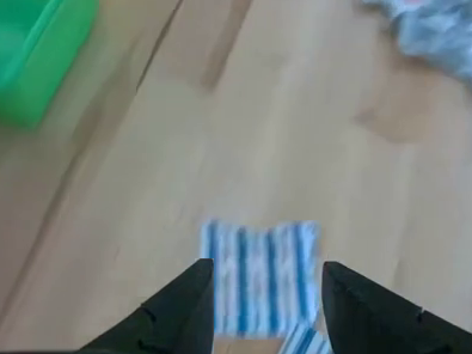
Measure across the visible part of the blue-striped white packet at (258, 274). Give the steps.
Physical size ≈ 5.6 cm
Endpoints: (258, 338), (259, 230)
Size in the image = √((259 - 258)² + (338 - 230)²) = 108 px
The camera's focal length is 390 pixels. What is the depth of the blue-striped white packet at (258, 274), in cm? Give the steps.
Depth = focal length · physical size / size in the image = 390 · 5.6 / 108 = 20.2 cm
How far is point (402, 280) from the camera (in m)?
0.212
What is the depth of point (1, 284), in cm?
18.9
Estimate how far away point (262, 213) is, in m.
0.216
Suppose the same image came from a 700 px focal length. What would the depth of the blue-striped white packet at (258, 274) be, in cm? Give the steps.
Depth = focal length · physical size / size in the image = 700 · 5.6 / 108 = 36.3 cm
